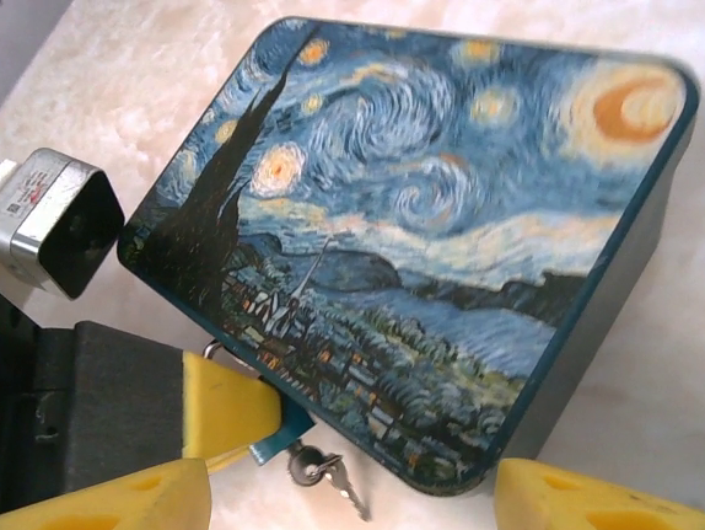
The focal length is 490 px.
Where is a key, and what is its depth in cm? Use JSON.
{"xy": [340, 472], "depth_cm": 19.5}
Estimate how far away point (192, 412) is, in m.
0.144
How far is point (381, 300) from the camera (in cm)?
13.6
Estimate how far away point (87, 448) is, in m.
0.135
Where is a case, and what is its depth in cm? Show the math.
Location: (408, 220)
Edge pixels: (292, 396), (533, 44)
Apparent span = √((533 - 292)² + (396 - 44)²) = 427 px
True span ≈ 12.8 cm
Depth = focal length · true span / apparent span = 490 · 12.8 / 427 = 14.7 cm
